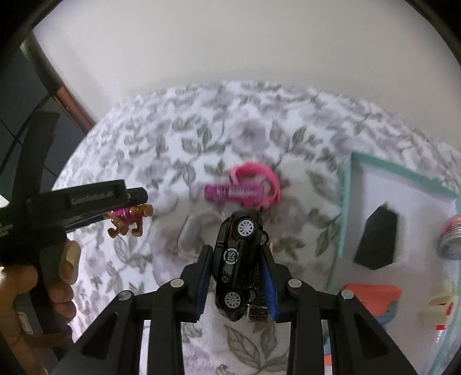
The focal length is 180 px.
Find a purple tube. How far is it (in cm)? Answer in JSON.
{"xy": [244, 193], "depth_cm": 17.7}
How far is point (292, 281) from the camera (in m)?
0.078
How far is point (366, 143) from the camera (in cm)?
20.0
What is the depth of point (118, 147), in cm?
35.3
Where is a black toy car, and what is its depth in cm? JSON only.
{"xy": [242, 236], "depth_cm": 10.1}
